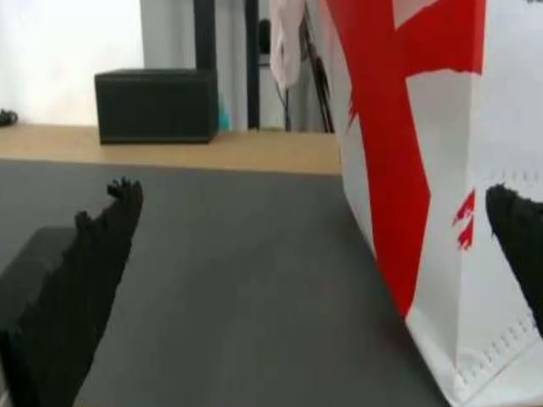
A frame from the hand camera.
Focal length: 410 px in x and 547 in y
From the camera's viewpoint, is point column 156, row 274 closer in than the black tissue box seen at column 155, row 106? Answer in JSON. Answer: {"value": true}
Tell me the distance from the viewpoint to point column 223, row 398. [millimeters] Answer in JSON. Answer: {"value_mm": 237}
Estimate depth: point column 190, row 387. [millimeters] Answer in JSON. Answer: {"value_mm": 244}
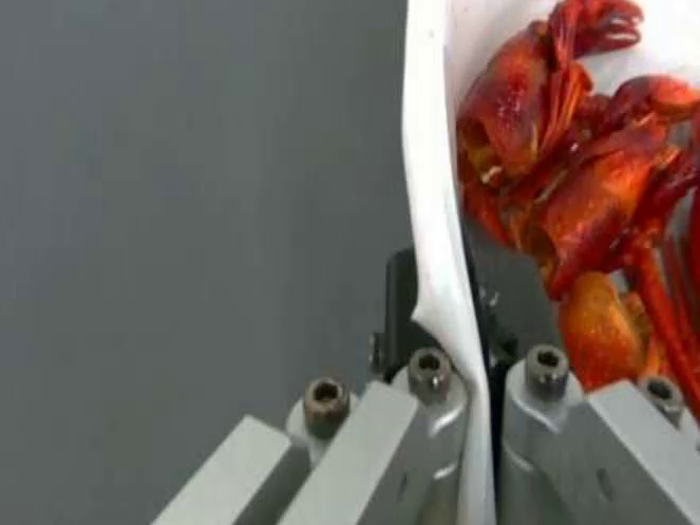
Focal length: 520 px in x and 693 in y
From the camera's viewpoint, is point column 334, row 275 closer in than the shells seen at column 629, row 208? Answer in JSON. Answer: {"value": false}
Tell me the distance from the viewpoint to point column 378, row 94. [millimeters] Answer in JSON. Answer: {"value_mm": 210}
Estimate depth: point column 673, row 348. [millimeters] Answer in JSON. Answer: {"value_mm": 154}
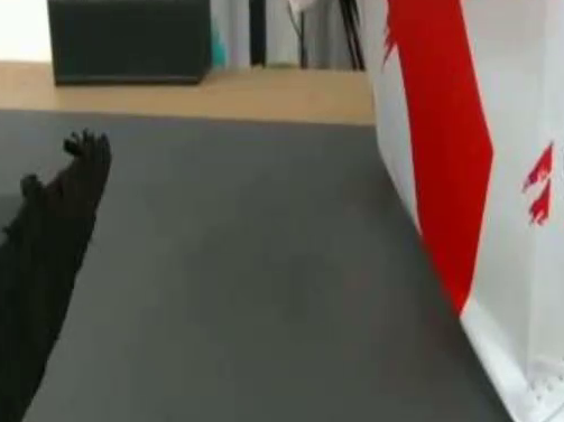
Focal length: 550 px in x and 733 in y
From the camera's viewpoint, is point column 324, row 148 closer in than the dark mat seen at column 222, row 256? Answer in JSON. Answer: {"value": false}
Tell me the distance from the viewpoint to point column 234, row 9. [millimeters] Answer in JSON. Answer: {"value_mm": 1454}
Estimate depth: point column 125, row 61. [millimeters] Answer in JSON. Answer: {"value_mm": 732}
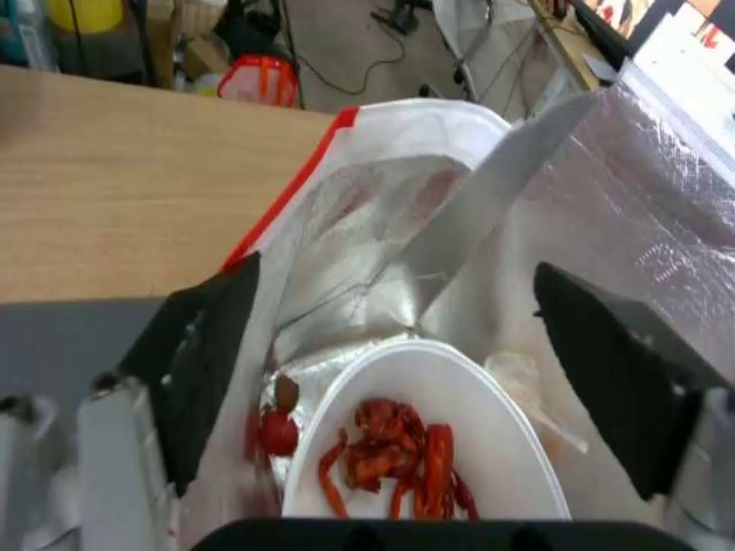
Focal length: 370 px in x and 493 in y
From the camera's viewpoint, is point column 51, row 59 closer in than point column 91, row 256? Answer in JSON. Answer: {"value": false}
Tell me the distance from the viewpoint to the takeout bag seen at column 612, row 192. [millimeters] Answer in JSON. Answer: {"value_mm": 241}
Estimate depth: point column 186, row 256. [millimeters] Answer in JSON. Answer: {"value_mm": 419}
